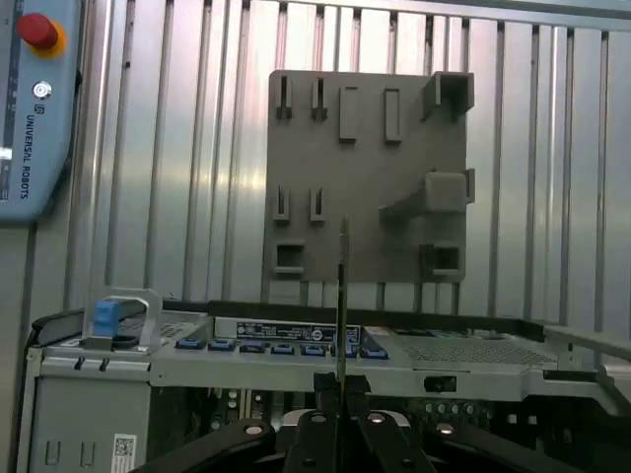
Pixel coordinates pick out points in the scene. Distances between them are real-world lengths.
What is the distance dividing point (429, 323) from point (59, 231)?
15.11 inches

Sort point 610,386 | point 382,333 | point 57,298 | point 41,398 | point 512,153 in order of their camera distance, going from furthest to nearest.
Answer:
1. point 512,153
2. point 57,298
3. point 382,333
4. point 610,386
5. point 41,398

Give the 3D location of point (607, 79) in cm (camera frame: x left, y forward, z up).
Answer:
(-32.4, 42.6, 18.0)

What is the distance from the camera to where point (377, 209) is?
400 millimetres

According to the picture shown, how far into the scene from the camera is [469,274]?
1.338ft

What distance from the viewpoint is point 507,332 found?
0.385 meters

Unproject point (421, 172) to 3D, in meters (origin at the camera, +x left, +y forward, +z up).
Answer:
(-0.111, 0.403, 0.072)

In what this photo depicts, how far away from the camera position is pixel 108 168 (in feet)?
1.302

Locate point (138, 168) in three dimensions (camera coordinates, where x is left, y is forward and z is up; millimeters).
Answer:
(179, 398, 75)

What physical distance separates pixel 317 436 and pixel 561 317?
404 mm

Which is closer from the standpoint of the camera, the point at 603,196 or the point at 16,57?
the point at 16,57

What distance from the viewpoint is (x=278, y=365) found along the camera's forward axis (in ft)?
0.752

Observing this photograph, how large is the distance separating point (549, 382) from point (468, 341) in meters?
0.090

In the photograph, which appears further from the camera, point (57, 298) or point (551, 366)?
point (57, 298)

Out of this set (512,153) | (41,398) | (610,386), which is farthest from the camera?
(512,153)

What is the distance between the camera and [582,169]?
0.420 metres

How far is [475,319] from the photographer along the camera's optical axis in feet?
1.283

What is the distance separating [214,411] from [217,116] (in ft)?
0.963

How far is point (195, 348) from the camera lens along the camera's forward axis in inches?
9.68

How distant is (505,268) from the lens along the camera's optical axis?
1.346ft

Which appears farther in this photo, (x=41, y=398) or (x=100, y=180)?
(x=100, y=180)

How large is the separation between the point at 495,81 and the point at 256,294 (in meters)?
0.343

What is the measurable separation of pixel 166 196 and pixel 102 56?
0.164 metres
